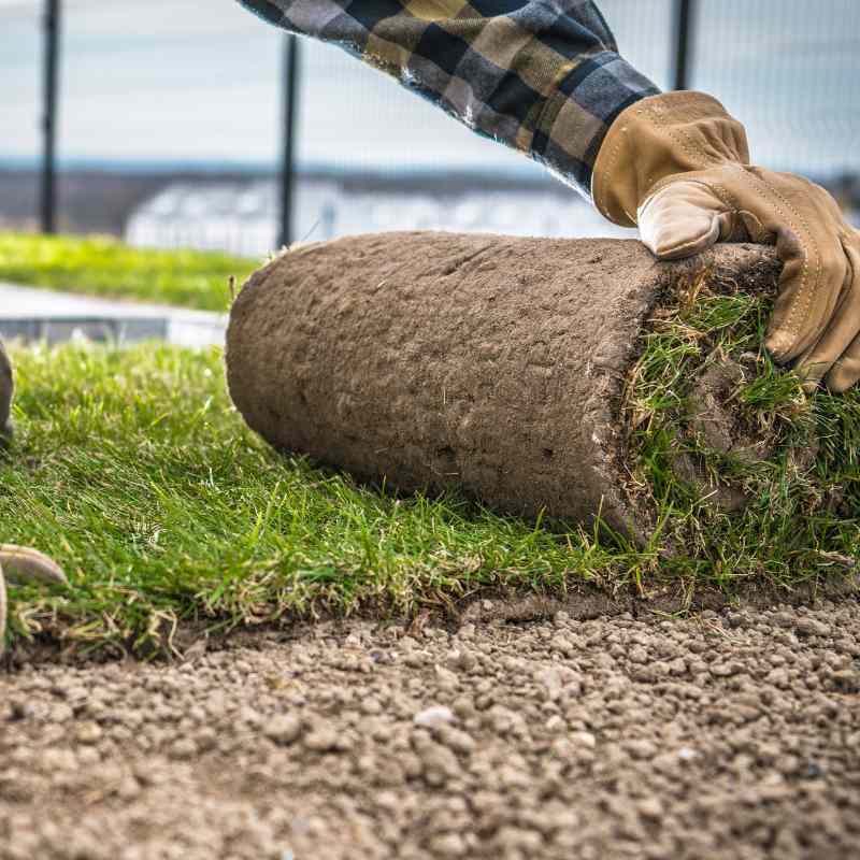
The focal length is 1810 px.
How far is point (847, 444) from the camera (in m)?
1.310
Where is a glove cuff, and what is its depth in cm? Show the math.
Position in the image: (661, 148)
Opposite edges: (591, 189), (726, 112)
Size in pixels = sqrt((726 - 591)**2 + (189 - 112)**2) = 155 px
True size ~ 11.5 cm
Distance = focal length * true size / size in pixels = 1810 * 11.5 / 155 = 134.3 cm
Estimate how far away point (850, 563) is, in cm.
131.9
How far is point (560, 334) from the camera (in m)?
1.282
